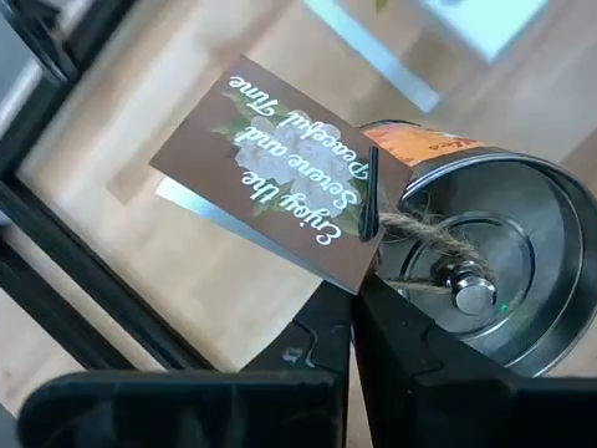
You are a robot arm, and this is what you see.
The point at (45,25) is less than 0.2 m from camera, true? Reply YES or NO.
Answer:
NO
What's the range from the camera to the point at (338,260)? Tell me briefly.
Answer:
Close to 0.084 m.
I want to know how far the point at (286,204) is from the camera. Tell me briefly.
Answer:
0.085 m, roughly.
Depth estimate for the point at (255,45), please. Tell me briefly.
Answer:
It's roughly 0.324 m from the lens.
Give me the difference in range between the point at (56,59) and the point at (86,428), the first being farther. Tell me briefly.
Answer:
Around 0.294 m, I think.
